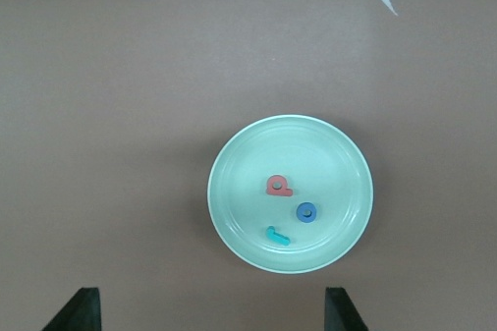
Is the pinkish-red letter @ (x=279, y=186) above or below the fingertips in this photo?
Above
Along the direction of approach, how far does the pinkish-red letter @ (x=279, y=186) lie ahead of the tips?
12.3 inches
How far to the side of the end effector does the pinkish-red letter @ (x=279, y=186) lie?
Right 2.4 inches
